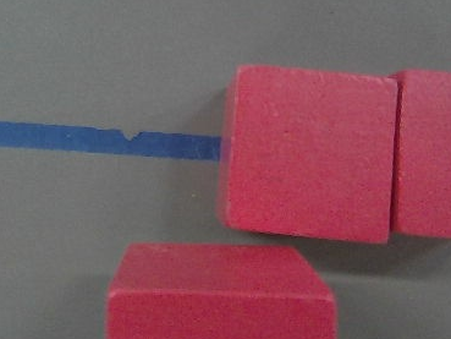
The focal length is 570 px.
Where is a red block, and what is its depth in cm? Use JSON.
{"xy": [214, 324], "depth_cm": 13.1}
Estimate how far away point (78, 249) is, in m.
0.219
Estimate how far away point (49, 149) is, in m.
0.222
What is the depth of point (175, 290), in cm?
13.2
